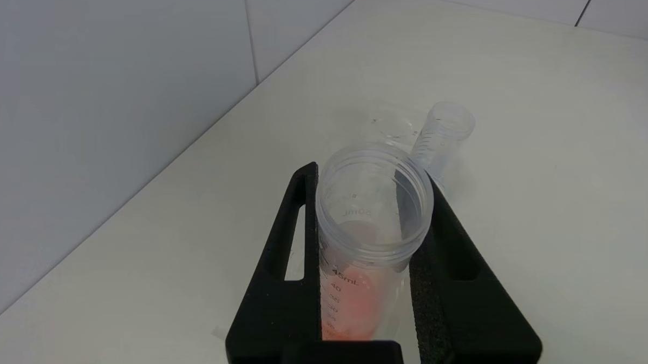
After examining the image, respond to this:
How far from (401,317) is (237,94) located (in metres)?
0.325

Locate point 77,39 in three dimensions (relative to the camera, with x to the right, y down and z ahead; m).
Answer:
(-0.175, -0.101, 0.248)

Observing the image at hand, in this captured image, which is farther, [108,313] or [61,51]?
[108,313]

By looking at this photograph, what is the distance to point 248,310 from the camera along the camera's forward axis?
7.3 centimetres

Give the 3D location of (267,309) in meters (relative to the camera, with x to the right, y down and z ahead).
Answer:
(-0.012, 0.027, 0.073)

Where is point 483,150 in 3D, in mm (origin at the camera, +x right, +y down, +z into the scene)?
(180, -35, 391)

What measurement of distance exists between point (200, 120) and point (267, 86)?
11.2 centimetres

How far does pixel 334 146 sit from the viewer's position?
392mm

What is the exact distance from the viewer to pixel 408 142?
0.399 meters

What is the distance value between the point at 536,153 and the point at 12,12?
0.468 metres

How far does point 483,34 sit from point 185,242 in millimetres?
566

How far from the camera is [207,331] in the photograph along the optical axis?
0.843ft

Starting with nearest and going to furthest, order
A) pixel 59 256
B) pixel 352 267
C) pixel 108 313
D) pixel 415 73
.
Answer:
pixel 352 267, pixel 108 313, pixel 59 256, pixel 415 73

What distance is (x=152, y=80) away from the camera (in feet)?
1.042

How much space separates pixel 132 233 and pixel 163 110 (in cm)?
12.0

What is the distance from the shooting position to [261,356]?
6.5cm

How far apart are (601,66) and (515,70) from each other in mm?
143

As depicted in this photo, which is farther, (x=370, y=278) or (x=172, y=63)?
(x=172, y=63)

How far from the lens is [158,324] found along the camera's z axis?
0.854 feet

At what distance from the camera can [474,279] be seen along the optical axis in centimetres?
7.7

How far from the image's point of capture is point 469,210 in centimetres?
33.5

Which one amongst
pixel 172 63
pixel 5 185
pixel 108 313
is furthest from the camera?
pixel 172 63
